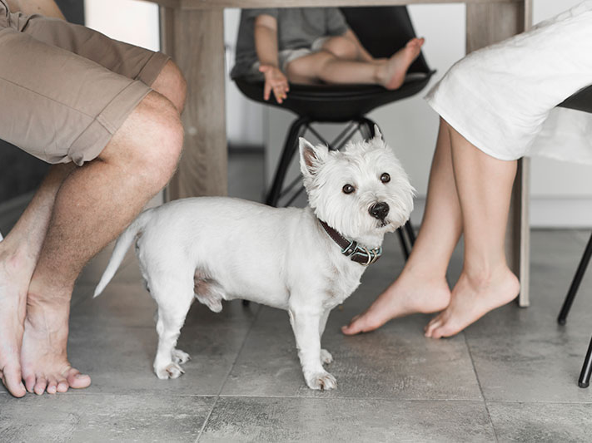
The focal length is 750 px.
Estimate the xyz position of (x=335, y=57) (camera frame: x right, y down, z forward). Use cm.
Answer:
(11, -47, 214)

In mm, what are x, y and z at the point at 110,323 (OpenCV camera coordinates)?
(-443, 244, 1791)

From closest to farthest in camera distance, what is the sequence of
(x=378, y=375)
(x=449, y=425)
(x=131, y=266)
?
(x=449, y=425), (x=378, y=375), (x=131, y=266)

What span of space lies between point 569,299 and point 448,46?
141cm

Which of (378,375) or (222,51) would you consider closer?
(378,375)

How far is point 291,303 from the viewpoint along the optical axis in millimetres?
1406

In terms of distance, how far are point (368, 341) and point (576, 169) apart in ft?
5.22

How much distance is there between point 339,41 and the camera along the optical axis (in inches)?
86.1

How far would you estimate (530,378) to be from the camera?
144 centimetres

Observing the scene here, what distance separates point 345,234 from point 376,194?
9 centimetres

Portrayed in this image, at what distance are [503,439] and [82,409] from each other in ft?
2.31

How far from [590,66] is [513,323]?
69cm

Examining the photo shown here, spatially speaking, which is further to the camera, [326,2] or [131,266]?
[131,266]

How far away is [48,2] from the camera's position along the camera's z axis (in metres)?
1.58

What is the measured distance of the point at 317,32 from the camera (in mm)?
2280

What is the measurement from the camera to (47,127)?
118 centimetres

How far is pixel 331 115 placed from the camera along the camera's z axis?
2027 millimetres

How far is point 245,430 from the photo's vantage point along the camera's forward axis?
3.99 feet

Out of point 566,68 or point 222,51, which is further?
point 222,51

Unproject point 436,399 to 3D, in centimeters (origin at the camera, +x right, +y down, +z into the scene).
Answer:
(25, 32, 134)

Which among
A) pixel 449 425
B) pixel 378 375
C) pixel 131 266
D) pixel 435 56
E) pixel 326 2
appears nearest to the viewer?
pixel 449 425

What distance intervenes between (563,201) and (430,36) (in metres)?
0.84

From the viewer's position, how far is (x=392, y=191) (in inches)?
53.0
